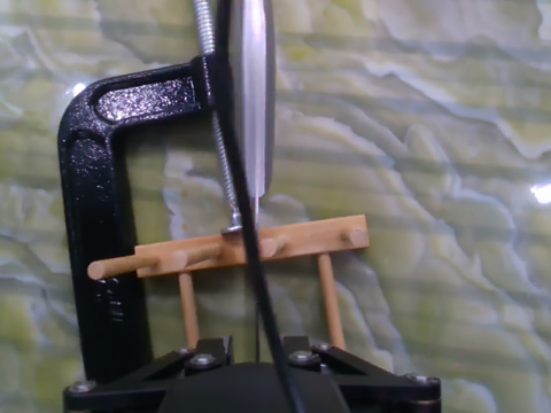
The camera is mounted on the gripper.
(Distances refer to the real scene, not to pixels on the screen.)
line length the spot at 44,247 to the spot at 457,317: 29.0 cm
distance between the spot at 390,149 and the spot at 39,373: 29.2 cm
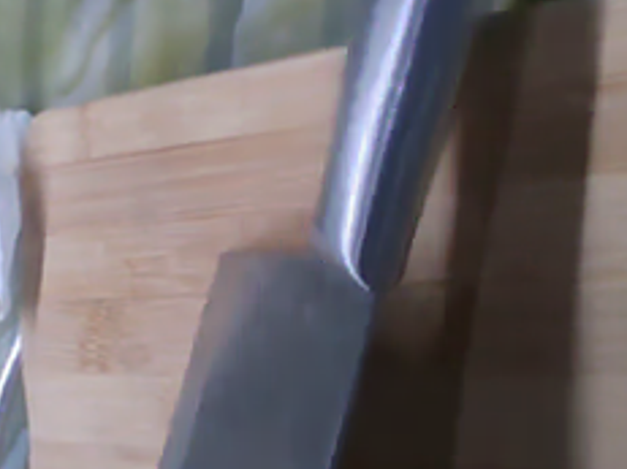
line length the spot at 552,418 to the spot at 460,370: 2.3 cm
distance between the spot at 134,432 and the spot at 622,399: 13.8 cm
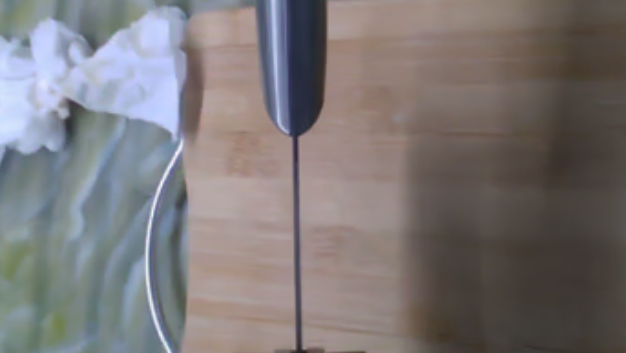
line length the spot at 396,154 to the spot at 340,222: 3.9 cm
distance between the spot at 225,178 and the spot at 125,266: 9.1 cm
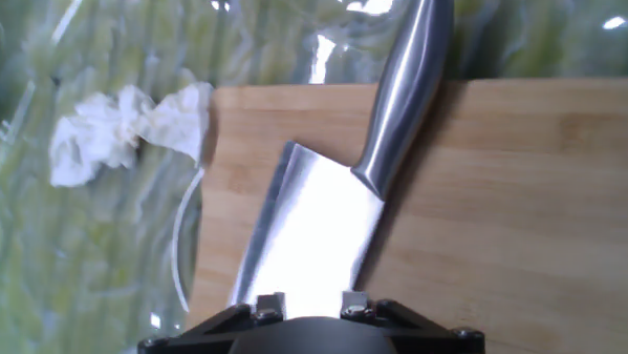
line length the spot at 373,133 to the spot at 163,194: 21.0 cm
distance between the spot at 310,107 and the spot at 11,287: 39.9 cm
